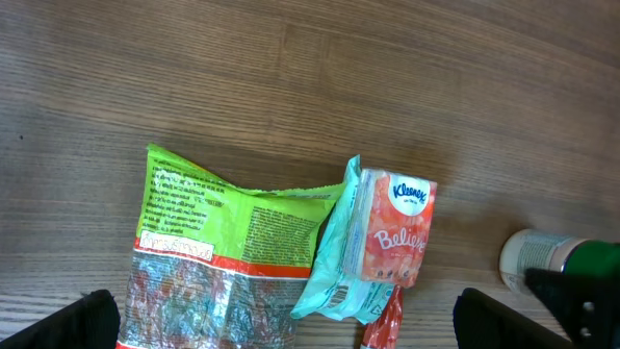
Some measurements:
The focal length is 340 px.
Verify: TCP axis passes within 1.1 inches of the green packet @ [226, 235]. no
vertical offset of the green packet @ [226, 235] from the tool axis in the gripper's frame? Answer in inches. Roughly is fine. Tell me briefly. It's 2 inches down.
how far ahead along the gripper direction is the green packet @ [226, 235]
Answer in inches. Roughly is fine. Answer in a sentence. The axial distance from the jaws to the green packet @ [226, 235] is 5 inches.
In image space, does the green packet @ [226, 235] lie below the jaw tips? No.
